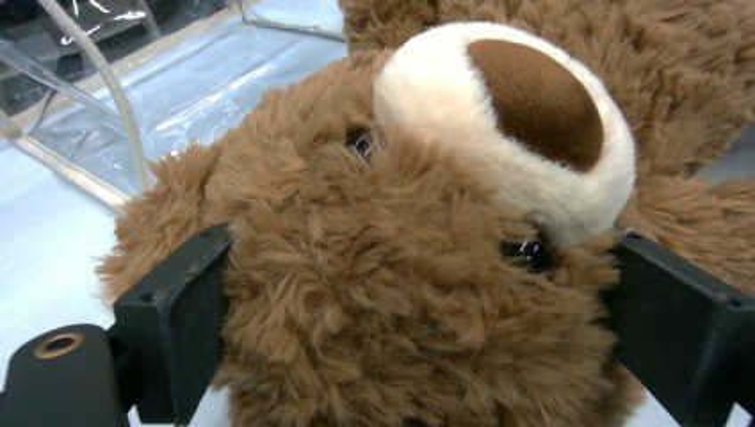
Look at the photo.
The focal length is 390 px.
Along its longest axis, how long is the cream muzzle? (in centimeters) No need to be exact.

6 centimetres.

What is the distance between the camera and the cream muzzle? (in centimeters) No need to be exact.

It's 7 centimetres away.

